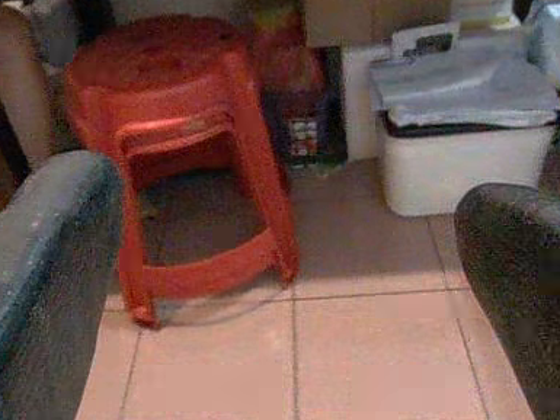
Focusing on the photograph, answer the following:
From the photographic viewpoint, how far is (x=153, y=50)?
0.928m

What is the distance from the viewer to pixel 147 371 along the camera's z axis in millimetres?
1037

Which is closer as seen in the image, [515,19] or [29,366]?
[29,366]

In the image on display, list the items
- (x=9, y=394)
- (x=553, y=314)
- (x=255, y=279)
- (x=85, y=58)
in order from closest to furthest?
(x=9, y=394), (x=553, y=314), (x=85, y=58), (x=255, y=279)

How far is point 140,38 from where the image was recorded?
966mm

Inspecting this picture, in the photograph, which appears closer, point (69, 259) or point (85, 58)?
point (69, 259)

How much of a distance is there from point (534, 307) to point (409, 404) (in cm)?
91.4

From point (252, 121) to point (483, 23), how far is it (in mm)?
628

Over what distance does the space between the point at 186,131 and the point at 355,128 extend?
565mm

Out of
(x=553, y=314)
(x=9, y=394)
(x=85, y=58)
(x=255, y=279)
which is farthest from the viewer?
(x=255, y=279)

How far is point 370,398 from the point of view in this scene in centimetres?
95.5

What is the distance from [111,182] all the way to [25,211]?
0.019 meters

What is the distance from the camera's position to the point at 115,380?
103.2cm

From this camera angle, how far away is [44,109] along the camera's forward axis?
1.072 meters

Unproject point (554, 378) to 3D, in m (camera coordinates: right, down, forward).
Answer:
(0.037, 0.022, 0.082)

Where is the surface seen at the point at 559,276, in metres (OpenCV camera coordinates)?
(0.037, 0.009, 0.079)

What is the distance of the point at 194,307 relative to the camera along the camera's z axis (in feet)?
3.726

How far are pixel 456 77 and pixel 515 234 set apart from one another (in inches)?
44.19

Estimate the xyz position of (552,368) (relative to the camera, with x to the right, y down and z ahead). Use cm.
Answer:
(3.6, 2.1, 8.2)

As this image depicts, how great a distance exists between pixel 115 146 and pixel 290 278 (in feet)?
1.431

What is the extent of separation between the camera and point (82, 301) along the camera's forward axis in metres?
0.080

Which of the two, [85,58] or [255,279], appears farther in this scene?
[255,279]

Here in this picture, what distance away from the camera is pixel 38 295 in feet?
0.215
